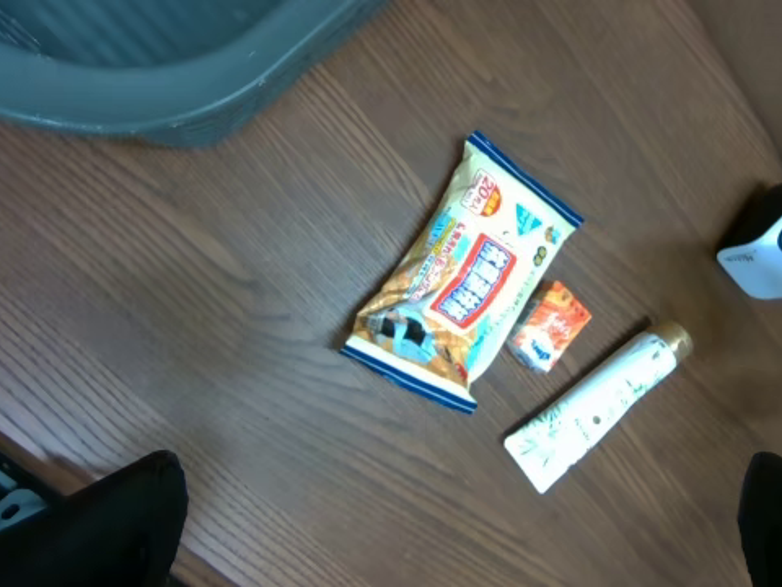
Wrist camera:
1. How far am I from the snack bag at <435, 320>, measured at the fingertips, in cm? Round it. Write numbers in words.
thirty-seven centimetres
